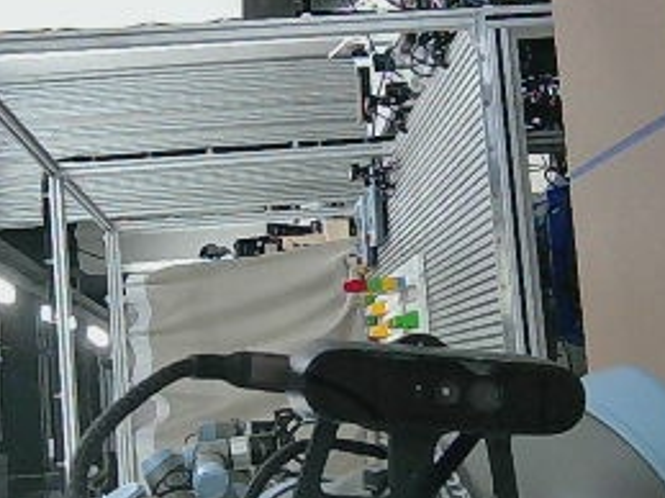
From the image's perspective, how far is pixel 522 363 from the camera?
1.143 feet

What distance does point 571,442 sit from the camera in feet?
1.434

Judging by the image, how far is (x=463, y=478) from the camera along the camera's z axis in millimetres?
377

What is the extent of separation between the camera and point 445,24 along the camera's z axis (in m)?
2.087

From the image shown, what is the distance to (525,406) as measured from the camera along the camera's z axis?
346 mm

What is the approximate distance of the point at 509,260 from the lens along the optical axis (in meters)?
2.083

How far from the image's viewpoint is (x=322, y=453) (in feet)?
1.156

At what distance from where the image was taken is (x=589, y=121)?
1339 millimetres

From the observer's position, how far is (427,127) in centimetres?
262.9
